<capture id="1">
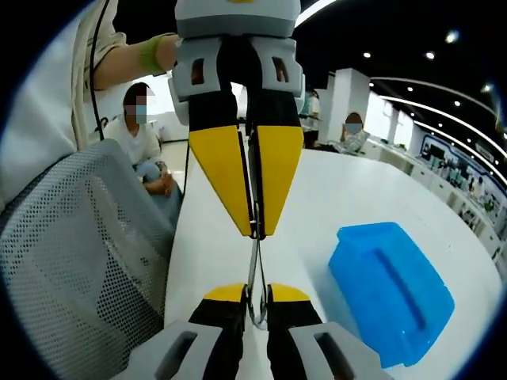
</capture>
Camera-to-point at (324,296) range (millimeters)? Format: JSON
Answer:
{"estimate_mm": 147}
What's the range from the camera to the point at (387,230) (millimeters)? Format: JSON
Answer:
{"estimate_mm": 182}
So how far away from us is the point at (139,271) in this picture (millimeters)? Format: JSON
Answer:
{"estimate_mm": 142}
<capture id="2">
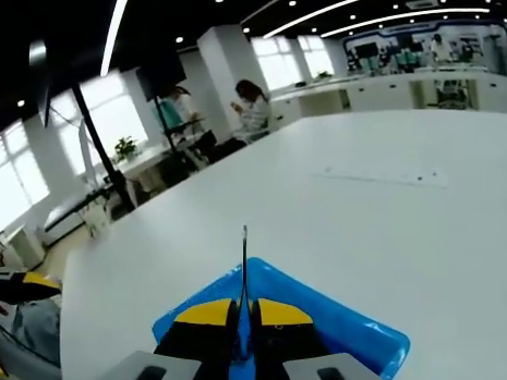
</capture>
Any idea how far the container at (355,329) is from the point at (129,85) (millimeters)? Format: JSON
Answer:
{"estimate_mm": 4723}
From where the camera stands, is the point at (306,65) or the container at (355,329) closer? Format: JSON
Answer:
{"estimate": "container at (355,329)"}
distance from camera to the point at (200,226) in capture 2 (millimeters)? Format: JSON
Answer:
{"estimate_mm": 424}
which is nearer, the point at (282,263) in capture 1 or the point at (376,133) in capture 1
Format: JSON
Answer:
{"estimate": "point at (282,263) in capture 1"}
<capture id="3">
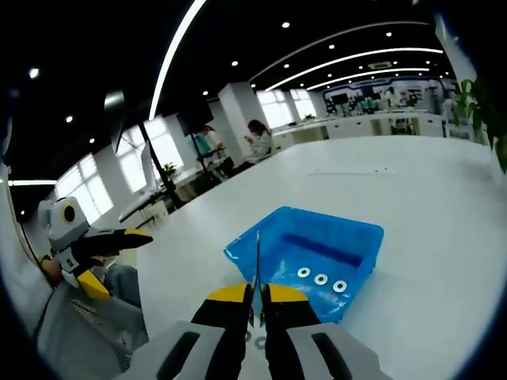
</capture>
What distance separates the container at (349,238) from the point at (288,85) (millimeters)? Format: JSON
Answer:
{"estimate_mm": 6569}
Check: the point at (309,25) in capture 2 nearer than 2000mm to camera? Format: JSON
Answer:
{"estimate": false}
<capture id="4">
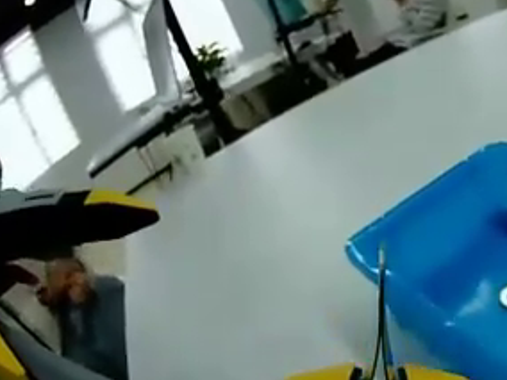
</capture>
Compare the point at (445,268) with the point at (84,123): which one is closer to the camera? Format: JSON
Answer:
{"estimate": "point at (445,268)"}
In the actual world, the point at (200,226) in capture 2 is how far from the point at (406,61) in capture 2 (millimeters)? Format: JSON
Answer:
{"estimate_mm": 5467}
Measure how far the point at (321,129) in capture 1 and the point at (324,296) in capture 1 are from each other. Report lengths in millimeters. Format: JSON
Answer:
{"estimate_mm": 4769}
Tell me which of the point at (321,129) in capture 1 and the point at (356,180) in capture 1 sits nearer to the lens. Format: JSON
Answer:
{"estimate": "point at (356,180) in capture 1"}
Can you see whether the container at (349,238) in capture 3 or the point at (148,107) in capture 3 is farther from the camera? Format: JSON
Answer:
{"estimate": "point at (148,107) in capture 3"}
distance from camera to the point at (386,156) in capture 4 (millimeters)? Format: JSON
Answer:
{"estimate_mm": 373}
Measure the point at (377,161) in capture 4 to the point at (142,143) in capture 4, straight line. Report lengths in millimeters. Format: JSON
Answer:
{"estimate_mm": 510}
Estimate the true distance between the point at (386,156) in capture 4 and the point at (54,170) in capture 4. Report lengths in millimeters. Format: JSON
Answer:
{"estimate_mm": 4499}
